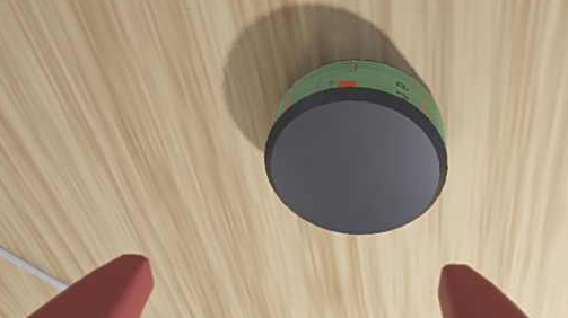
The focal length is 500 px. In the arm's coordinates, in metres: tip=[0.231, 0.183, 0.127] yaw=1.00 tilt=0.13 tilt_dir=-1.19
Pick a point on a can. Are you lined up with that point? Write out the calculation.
Can: at (357, 148)
Spot straight below the gripper: (345, 35)
Offset right in the image ≈ 0.009 m
Offset up in the image ≈ -0.037 m
Image right, in the arm's axes = (cos(yaw), sin(yaw)) = (cos(1.00), sin(1.00)) = (0.540, 0.841)
Image up, in the arm's axes = (-sin(yaw), cos(yaw)) = (-0.841, 0.540)
Move = offset right · image right + offset up · image up = 0.009 · (0.540, 0.841) + (-0.037) · (-0.841, 0.540) = (0.036, -0.012) m
Target = tip + move = (0.231, 0.183) + (0.036, -0.012) = (0.267, 0.171) m
Distance to move = √(0.036² + (-0.012)²) = 0.038 m
Lined up (within 0.02 m)? 0.038 ≥ 0.02, so no
